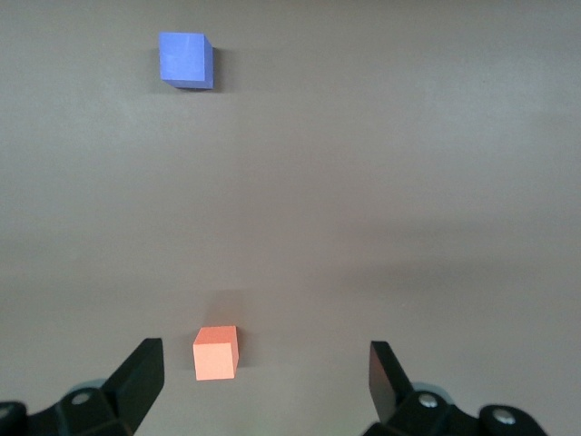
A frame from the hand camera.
### Next: the small matte sky-blue cube or the orange block, which is closer to the camera? Answer in a sentence.
The small matte sky-blue cube is closer to the camera.

### How wide do my fingers need to spread to hold the orange block in centimetres? Answer in a sentence.
It measures about 7.1 cm.

### How far is the small matte sky-blue cube located at (186, 56) located from the orange block located at (216, 342) in centimetres? Tell me briefly.
Looks like 42.3 cm.

